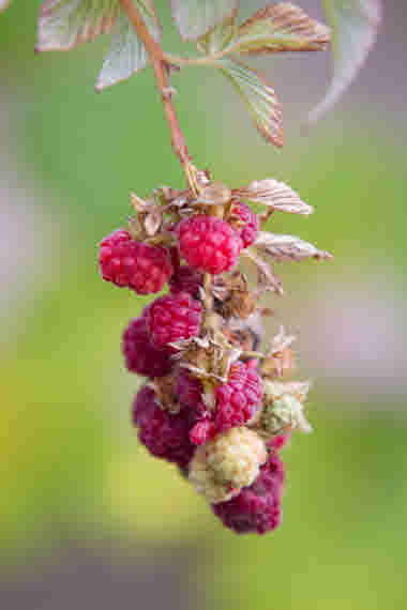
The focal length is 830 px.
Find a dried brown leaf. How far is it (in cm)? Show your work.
Location: (274, 196)
Edge pixels: (235, 189), (313, 208)
Span in the image = √((313 − 235)² + (208 − 189)²) = 80 px
Actual span ≈ 2.0 cm
Distance from the camera = focal length × actual span / span in the image = 830 × 2.0 / 80 = 20.8 cm
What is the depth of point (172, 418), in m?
0.230
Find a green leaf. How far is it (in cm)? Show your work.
Location: (256, 98)
Edge pixels: (228, 59), (282, 145)
Span in the image = √((282 − 228)² + (145 − 59)²) = 102 px
Actual span ≈ 2.5 cm
Distance from the camera = focal length × actual span / span in the image = 830 × 2.5 / 102 = 20.3 cm
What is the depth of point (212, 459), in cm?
21.8
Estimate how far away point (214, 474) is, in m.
0.219
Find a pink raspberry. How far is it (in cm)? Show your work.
Location: (231, 402)
Edge pixels: (197, 443), (256, 371)
Span in the image = √((256 − 197)² + (443 − 371)²) = 93 px
Actual span ≈ 2.3 cm
Distance from the camera = focal length × actual span / span in the image = 830 × 2.3 / 93 = 20.5 cm
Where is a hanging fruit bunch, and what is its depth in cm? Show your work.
Location: (212, 342)
Edge pixels: (193, 169), (241, 532)
Span in the image = √((241 − 193)² + (532 − 169)²) = 366 px
Actual span ≈ 9.5 cm
Distance from the camera = focal length × actual span / span in the image = 830 × 9.5 / 366 = 21.5 cm
